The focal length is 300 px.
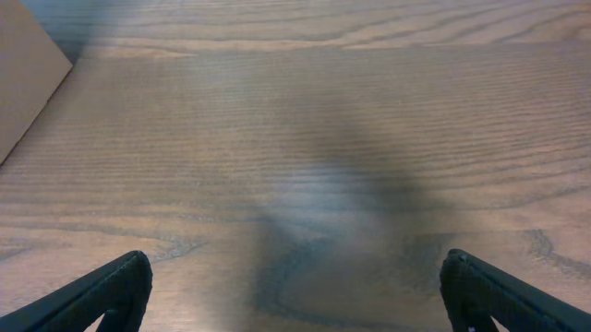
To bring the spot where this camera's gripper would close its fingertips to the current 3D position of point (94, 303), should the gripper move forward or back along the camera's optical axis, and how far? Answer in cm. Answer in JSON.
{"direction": "back", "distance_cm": 2.5}

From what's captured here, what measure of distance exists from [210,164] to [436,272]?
16.6cm

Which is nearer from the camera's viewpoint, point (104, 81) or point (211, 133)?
point (211, 133)

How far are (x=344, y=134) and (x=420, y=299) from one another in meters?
0.123

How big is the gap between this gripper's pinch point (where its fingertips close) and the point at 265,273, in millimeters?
93

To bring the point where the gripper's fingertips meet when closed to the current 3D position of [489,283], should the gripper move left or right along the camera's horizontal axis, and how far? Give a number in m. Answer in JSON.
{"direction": "right", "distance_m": 0.049}

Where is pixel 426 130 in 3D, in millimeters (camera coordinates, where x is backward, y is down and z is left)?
(-232, -27, -104)

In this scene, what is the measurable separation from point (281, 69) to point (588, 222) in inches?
9.78

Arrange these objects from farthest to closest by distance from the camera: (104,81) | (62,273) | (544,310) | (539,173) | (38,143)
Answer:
(104,81) > (38,143) > (539,173) > (62,273) > (544,310)

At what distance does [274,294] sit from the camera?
0.574 feet

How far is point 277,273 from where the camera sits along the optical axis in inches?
7.13

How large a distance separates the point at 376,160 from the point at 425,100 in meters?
0.074

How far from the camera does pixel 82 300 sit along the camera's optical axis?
6.6 cm

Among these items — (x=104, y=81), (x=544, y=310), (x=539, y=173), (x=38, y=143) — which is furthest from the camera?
(x=104, y=81)

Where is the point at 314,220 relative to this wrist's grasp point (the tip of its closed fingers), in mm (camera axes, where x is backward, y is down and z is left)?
(-102, 2, -14)

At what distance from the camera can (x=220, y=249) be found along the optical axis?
0.189 meters

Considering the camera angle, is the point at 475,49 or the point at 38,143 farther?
the point at 475,49

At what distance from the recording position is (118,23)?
312mm

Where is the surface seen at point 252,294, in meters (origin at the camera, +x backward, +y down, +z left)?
(-0.175, 0.076, 0.024)

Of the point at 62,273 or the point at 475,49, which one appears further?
the point at 475,49

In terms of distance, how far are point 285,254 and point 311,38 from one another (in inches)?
8.23

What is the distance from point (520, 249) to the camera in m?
0.184

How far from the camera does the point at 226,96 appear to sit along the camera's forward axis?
0.836 ft

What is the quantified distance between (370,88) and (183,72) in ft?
0.551

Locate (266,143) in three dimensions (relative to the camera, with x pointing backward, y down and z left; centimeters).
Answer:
(-22.9, -1.6, 2.0)

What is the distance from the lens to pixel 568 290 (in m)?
0.172

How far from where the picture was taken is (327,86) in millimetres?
258
